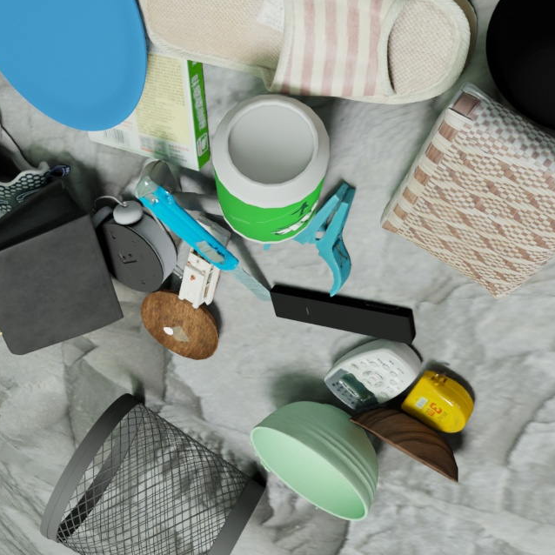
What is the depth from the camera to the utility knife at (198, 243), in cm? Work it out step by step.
Opposite edges: (138, 182), (267, 300)
Actual span across the line of sight ≈ 17.1 cm
Span in the image = √((267 − 138)² + (300 − 182)²) = 175 px
Focal length ≈ 800 px
Distance from the camera = focal length × actual span / span in the image = 800 × 17.1 / 175 = 78.2 cm
